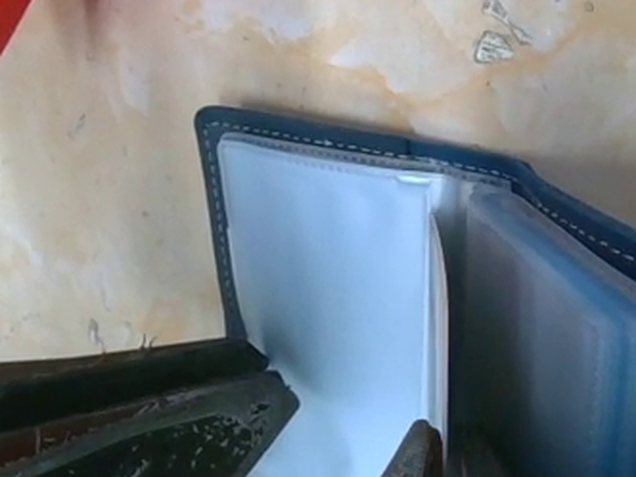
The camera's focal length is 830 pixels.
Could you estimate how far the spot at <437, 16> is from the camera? About 15.8 cm from the camera.
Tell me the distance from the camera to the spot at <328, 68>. 18.0 cm.
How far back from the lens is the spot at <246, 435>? Around 18.8 cm.
